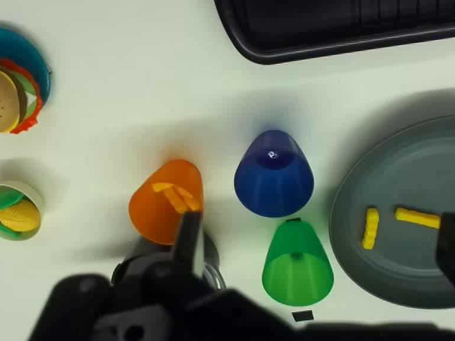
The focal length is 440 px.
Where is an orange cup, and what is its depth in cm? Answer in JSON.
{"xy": [149, 211], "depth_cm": 48.4}
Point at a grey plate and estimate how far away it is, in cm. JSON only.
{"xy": [451, 157], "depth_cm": 47.6}
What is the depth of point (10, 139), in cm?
52.3
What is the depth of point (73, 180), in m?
0.54
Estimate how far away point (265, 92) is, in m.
0.47
